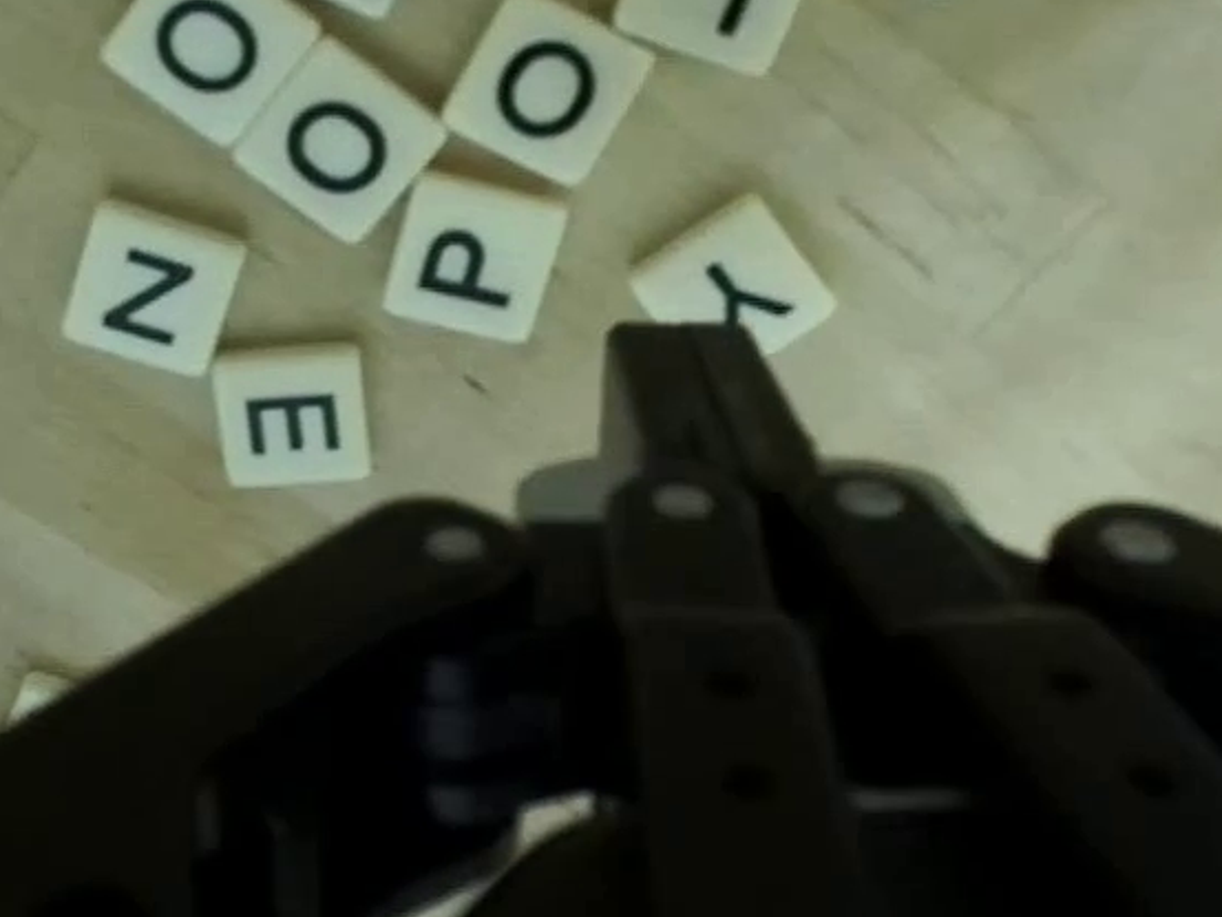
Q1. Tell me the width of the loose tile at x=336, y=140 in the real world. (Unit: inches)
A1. 0.7 in

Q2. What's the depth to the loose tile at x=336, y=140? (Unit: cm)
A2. 18.7 cm

